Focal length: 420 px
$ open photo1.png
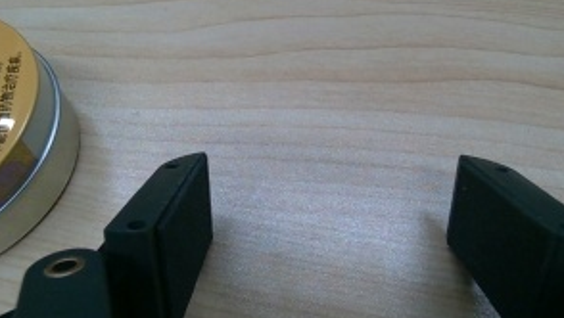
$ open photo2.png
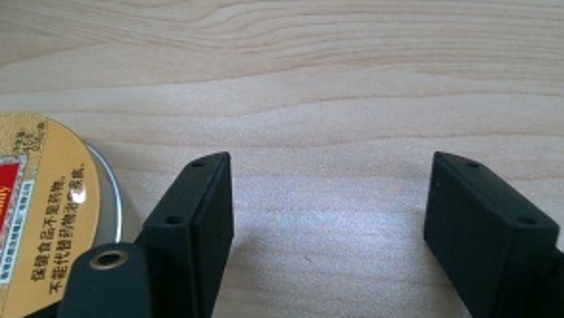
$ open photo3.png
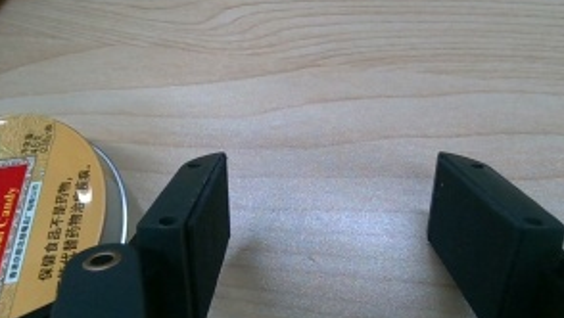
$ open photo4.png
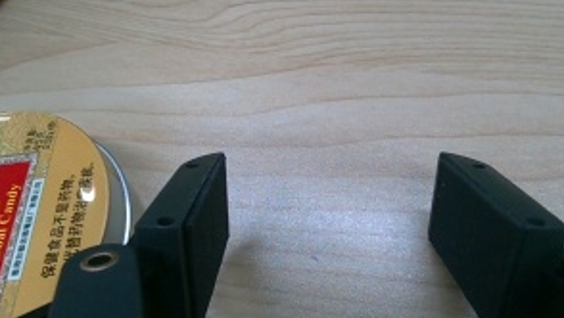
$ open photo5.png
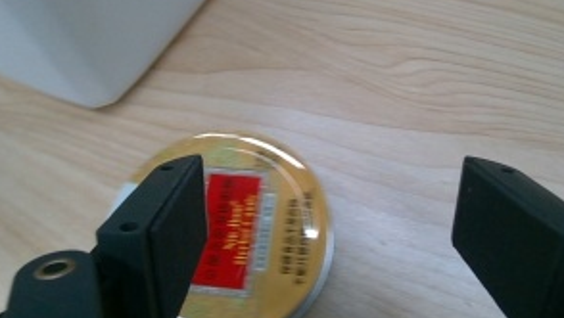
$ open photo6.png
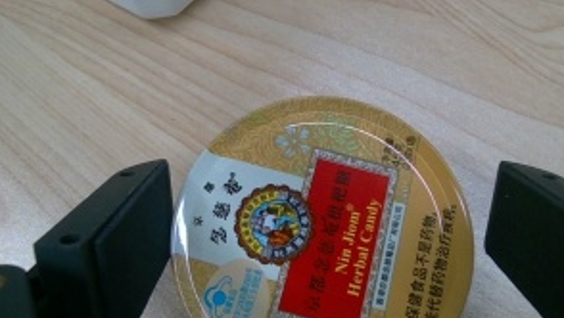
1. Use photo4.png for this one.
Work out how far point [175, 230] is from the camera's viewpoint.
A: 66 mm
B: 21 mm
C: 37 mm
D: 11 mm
A
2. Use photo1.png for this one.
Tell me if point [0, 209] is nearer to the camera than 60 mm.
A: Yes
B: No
B
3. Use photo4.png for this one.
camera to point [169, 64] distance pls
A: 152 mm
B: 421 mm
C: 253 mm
A
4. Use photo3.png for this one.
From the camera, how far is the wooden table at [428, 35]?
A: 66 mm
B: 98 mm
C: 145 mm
C
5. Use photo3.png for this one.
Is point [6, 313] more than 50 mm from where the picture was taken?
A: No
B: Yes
B
